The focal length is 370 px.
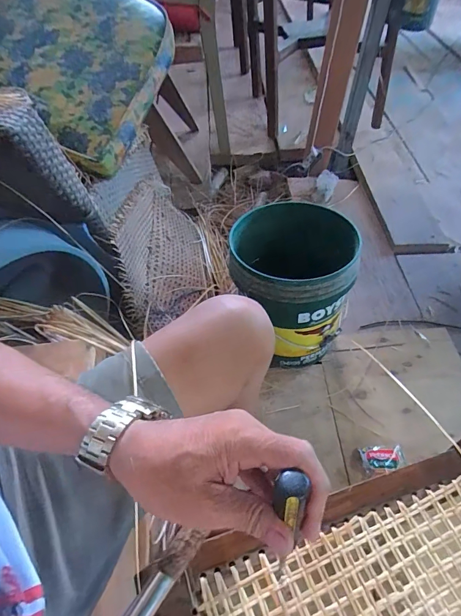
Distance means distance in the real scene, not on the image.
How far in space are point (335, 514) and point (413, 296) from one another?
3.015 ft

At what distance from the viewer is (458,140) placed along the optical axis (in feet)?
5.589

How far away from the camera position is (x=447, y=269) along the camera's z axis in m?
1.154

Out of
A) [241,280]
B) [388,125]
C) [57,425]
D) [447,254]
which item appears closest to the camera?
[57,425]

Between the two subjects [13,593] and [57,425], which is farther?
[13,593]

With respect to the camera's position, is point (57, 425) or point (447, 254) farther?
point (447, 254)

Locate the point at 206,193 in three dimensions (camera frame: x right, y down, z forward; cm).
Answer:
(-8.2, -43.2, 145.3)

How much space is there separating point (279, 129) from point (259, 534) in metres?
1.756

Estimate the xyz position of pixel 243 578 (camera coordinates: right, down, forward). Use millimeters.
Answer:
(13, 248, 319)

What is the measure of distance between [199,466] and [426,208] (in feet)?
4.845

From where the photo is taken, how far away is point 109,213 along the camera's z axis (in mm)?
831

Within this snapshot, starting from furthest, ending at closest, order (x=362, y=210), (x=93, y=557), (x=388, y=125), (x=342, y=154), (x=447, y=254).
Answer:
1. (x=388, y=125)
2. (x=342, y=154)
3. (x=362, y=210)
4. (x=447, y=254)
5. (x=93, y=557)

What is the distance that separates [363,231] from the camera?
4.190ft

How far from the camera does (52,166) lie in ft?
2.206

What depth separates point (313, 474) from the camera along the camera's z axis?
22.1 centimetres

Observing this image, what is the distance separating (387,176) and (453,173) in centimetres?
34.8

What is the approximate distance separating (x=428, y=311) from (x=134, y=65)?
0.984 m

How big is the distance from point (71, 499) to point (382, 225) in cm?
128.4

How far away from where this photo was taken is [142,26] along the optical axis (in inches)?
34.68

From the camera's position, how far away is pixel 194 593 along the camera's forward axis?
314 millimetres

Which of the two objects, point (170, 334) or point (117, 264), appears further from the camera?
point (117, 264)

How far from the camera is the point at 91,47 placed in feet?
2.931

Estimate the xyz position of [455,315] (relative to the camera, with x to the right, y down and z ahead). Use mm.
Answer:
(682, 25, 1040)
